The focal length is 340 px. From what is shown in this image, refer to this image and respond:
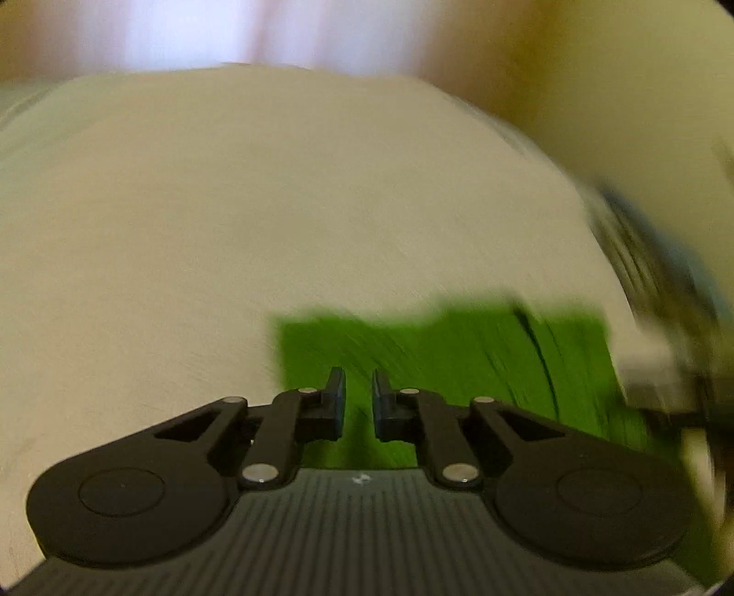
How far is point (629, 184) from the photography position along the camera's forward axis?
1095 millimetres

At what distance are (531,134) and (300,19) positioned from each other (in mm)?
1249

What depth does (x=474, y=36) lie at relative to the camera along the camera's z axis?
1167mm

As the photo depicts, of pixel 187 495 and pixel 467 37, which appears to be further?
pixel 467 37

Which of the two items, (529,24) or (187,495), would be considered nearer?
(187,495)

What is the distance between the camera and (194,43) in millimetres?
857

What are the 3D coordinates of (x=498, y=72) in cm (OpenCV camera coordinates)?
(67.1, -108.3, 131.4)

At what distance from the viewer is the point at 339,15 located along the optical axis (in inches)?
38.49

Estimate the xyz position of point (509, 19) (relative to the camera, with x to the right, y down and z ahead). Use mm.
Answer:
(699, -1298, 1104)

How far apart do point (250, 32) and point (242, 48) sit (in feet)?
0.229

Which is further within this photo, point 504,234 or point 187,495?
point 504,234

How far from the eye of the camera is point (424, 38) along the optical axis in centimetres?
114.1

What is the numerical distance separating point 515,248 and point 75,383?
340mm

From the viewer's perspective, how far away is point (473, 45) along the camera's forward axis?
3.939 ft

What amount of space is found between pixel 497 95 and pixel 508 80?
11.0 cm

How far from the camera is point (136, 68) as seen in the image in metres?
0.816

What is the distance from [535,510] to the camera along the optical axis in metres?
0.045
